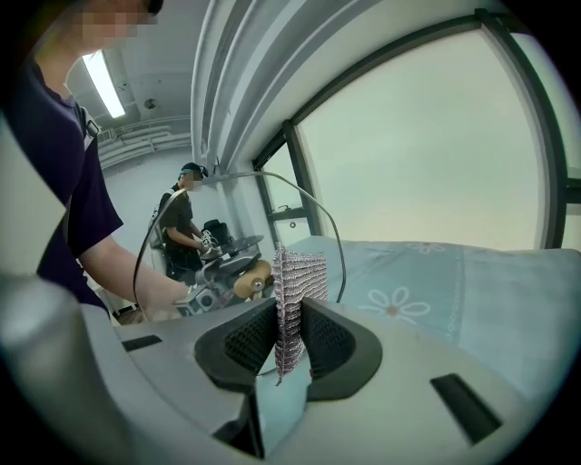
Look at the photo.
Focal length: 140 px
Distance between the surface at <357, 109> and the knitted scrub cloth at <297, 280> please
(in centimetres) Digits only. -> 112.9
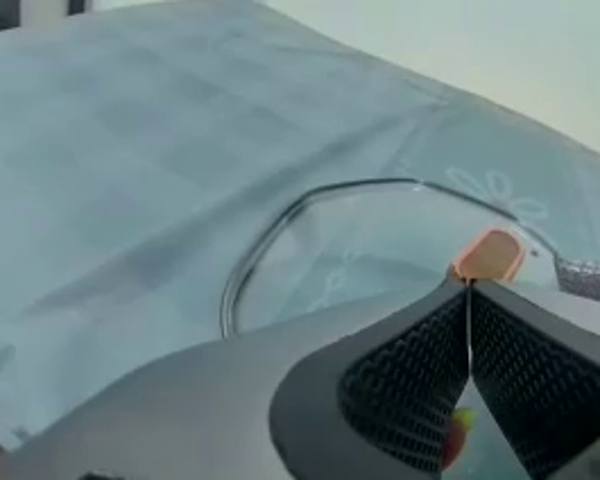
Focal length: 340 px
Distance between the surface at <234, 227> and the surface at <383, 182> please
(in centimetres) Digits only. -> 15.6
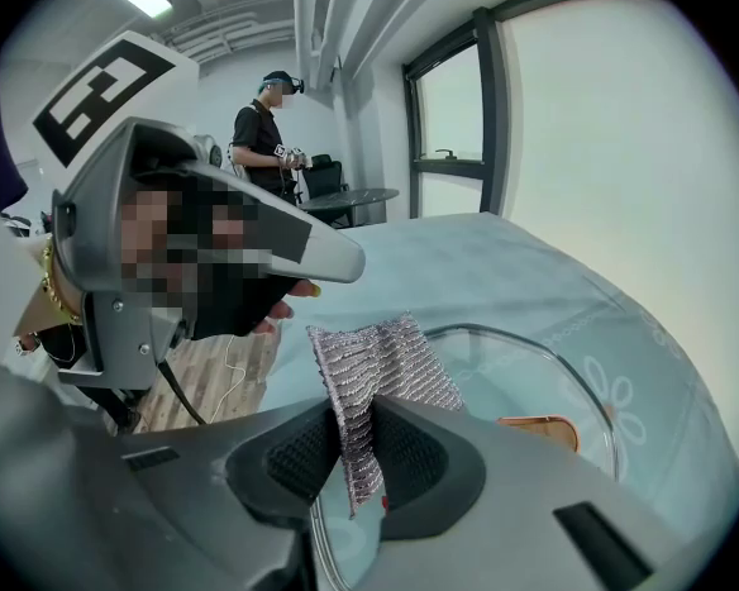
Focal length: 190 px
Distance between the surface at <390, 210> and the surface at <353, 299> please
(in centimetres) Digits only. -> 173.1
